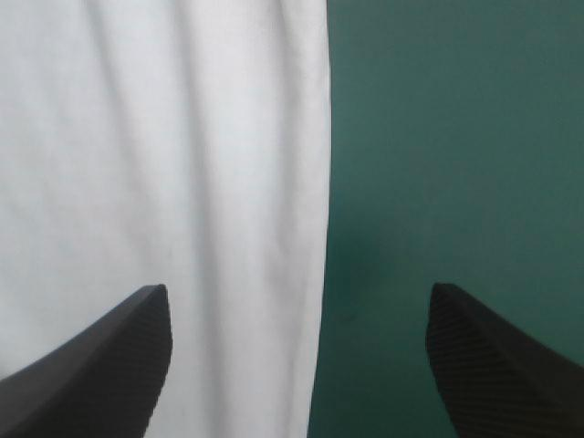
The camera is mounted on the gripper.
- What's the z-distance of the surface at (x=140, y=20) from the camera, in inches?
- Somewhere near 8.7 inches.
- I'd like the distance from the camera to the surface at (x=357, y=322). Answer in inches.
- Estimated at 8.9 inches.
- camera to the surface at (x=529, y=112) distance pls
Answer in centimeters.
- Approximately 22.6 centimeters.
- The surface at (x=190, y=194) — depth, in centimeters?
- Estimated at 22.2 centimeters.
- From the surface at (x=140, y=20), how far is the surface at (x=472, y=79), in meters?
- About 0.166 meters.
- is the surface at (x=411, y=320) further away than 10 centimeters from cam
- yes
